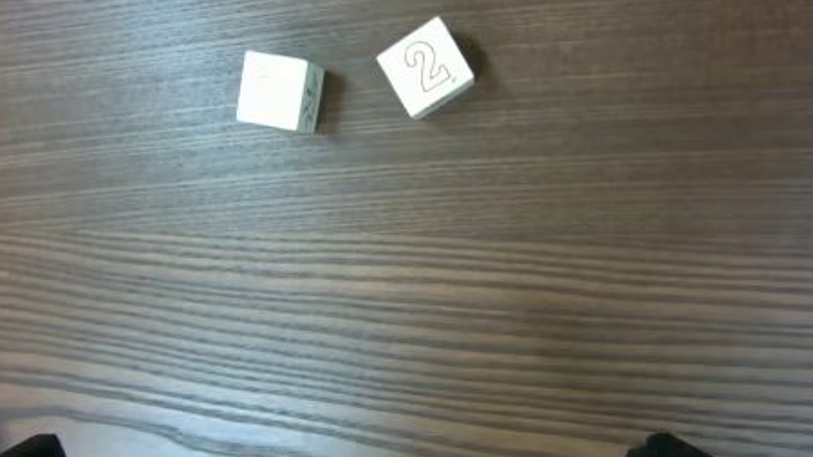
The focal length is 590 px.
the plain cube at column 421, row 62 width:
2.9 centimeters
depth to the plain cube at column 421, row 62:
24.0 centimeters
